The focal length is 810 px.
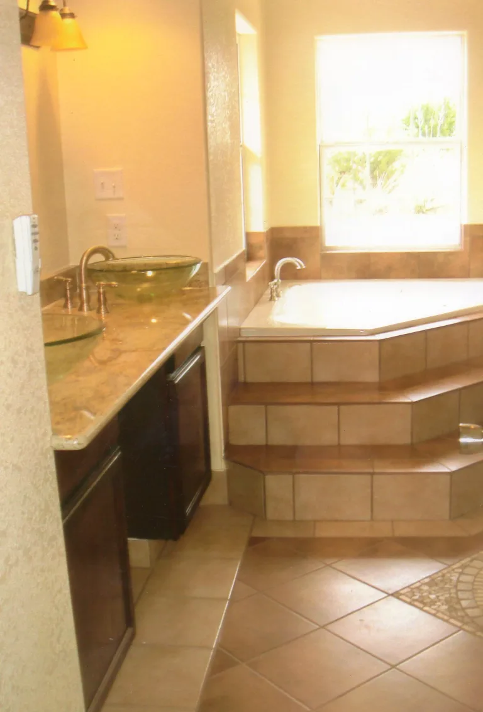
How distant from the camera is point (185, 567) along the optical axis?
2.66m

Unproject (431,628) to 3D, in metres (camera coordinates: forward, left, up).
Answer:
(2.27, -0.53, -0.76)

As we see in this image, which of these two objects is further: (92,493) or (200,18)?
(200,18)

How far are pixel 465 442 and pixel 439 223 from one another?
3686 mm

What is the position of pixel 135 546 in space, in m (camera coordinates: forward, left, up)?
(2.65, 0.35, -0.62)

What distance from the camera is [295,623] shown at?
2.32m

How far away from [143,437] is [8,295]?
4.18 ft

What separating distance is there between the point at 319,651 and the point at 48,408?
3.99ft

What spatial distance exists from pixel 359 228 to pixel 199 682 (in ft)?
11.2

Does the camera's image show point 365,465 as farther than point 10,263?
Yes

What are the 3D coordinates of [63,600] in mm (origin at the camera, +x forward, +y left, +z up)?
(1415, 310, -426)

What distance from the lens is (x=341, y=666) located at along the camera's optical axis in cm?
210

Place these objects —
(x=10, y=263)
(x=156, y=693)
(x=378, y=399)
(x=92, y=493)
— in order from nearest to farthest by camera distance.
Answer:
(x=10, y=263), (x=92, y=493), (x=156, y=693), (x=378, y=399)

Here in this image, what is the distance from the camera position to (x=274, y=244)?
490cm

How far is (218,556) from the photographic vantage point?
2.73 m

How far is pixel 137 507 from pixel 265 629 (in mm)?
533

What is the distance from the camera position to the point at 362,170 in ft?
16.0

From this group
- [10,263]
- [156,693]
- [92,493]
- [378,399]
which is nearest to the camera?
[10,263]

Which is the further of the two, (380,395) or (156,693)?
(380,395)

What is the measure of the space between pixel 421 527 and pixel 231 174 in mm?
1581

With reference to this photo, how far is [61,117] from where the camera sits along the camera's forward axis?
2.82m

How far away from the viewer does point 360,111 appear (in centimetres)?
482

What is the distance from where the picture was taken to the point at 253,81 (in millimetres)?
4328
